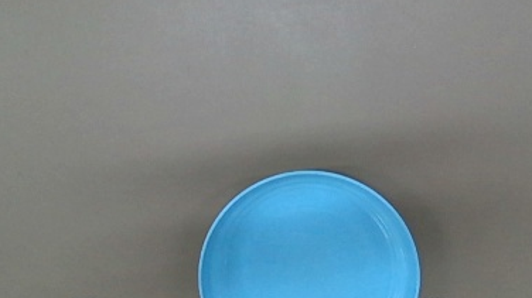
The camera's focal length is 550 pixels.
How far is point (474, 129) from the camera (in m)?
0.501
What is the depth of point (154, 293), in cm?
51.3
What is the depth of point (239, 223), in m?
0.501
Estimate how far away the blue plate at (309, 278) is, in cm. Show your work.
Actual size: about 19.7 cm
Opposite edges: (198, 277), (419, 277)
Apparent size = 419 - 198 = 221 px
Distance from the camera = focal length * actual size / apparent size = 550 * 19.7 / 221 = 49.0 cm
